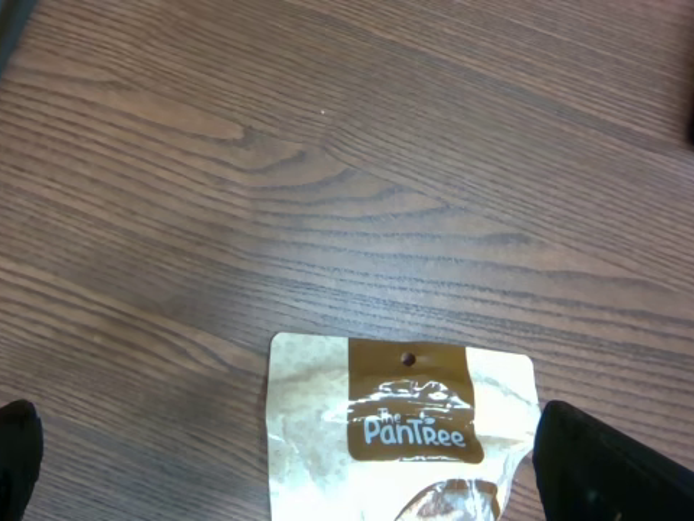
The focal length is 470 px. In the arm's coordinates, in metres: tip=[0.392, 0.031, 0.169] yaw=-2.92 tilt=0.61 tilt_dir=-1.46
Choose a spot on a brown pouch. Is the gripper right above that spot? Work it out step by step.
Brown pouch: at (402, 420)
Going straight down, the gripper lands at: (255, 365)
Error right in the image ≈ 0.077 m
Error up in the image ≈ -0.027 m
Image right, in the arm's axes = (cos(yaw), sin(yaw)) = (cos(-2.92), sin(-2.92)) = (-0.976, -0.220)
Image up, in the arm's axes = (-sin(yaw), cos(yaw)) = (0.220, -0.976)
Move = error right × image right + error up × image up = 0.077 × (-0.976, -0.220) + (-0.027) × (0.220, -0.976) = (-0.081, 0.009) m
Target = tip + move = (0.392, 0.031) + (-0.081, 0.009) = (0.311, 0.040) m
Length of the move = √((-0.081)² + 0.009²) = 0.081 m
Lined up (within 0.02 m)? 0.081 ≥ 0.02, so no
